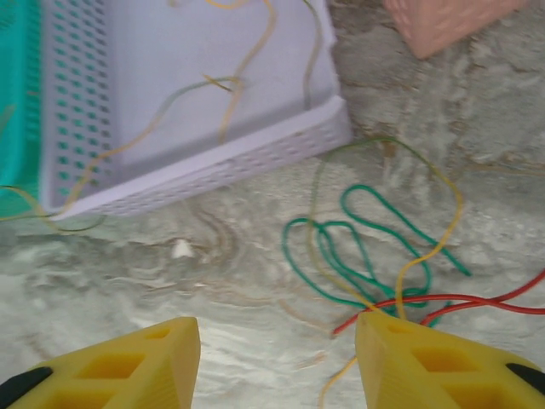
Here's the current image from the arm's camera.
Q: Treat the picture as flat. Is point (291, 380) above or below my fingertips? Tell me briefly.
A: In the picture, point (291, 380) is below the fingertips.
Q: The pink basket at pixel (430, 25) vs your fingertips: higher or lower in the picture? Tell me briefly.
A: The pink basket at pixel (430, 25) is higher in the picture.
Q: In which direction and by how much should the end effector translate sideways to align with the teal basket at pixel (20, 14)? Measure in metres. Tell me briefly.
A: Close to 0.223 meters to the left.
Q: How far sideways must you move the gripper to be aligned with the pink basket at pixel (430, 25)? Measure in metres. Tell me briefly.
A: About 0.099 meters to the right.
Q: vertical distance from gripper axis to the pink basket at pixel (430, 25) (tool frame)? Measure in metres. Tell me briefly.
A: You need 0.086 meters up.
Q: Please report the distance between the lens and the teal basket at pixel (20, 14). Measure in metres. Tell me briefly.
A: Somewhere near 0.290 meters.
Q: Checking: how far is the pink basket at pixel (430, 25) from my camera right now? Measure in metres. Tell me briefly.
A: Its depth is about 0.210 meters.
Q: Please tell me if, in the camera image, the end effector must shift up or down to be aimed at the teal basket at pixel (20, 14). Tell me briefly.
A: Shift up.
